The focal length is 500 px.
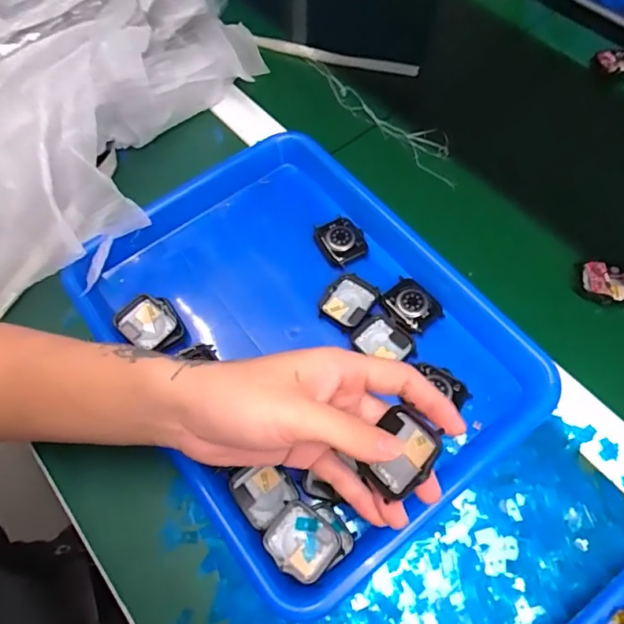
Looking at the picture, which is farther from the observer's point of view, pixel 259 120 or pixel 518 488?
pixel 259 120

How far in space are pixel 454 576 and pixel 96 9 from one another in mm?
508

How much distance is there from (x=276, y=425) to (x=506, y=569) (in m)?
0.196

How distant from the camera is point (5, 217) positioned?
0.413 m

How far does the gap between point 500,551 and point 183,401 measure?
0.228 metres

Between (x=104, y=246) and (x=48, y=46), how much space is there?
162 millimetres

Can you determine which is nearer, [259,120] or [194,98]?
[194,98]

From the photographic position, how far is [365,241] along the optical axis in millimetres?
430

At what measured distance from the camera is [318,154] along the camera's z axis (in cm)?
46.6

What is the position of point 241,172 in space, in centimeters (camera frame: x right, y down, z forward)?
(-6.5, -12.8, 46.4)

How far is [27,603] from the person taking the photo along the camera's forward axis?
1.032ft

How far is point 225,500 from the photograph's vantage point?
33.8 centimetres

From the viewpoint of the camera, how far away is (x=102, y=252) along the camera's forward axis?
0.422 m

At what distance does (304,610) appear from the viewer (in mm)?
295

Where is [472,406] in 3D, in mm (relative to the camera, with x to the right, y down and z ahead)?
(117, 69, 365)

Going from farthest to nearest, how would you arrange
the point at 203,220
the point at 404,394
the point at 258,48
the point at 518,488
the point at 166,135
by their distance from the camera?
1. the point at 258,48
2. the point at 166,135
3. the point at 203,220
4. the point at 518,488
5. the point at 404,394

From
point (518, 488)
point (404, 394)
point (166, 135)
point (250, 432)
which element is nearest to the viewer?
point (250, 432)

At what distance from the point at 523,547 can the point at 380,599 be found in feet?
0.326

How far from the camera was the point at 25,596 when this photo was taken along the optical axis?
0.315m

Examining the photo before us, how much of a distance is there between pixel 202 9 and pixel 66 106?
0.174 metres

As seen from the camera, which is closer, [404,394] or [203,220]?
[404,394]

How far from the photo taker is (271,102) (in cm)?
56.0

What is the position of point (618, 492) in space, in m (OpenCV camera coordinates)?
(0.209, 0.123, 0.340)
